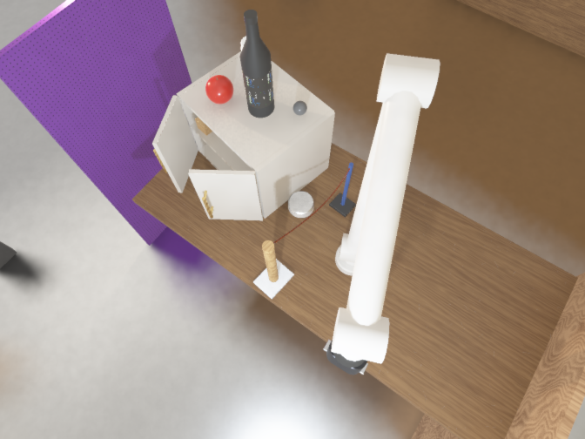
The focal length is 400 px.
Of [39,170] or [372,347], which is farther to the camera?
[39,170]

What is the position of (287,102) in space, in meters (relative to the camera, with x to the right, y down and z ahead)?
(-0.015, -0.337, 1.160)

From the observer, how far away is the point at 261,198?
1.19 metres

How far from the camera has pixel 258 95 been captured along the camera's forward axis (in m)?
1.06

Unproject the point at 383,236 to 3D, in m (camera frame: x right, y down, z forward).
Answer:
(0.148, 0.028, 0.667)

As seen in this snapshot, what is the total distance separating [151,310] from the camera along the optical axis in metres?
2.01

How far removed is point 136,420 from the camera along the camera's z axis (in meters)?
1.79

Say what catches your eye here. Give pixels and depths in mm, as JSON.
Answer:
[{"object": "can", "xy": [300, 204], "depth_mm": 1294}, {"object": "bottle", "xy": [257, 70], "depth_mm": 978}]

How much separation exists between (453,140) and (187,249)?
1666 millimetres

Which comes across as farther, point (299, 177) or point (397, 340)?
point (299, 177)

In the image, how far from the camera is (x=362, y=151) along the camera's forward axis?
241.2 centimetres

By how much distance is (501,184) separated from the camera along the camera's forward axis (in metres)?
2.31

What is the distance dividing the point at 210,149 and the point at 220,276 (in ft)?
2.85

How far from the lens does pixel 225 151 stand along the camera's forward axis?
124.9 cm

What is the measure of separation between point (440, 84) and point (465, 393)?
2.09 metres

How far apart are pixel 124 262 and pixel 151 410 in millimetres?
759

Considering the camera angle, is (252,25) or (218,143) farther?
(218,143)

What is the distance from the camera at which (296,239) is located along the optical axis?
1279mm
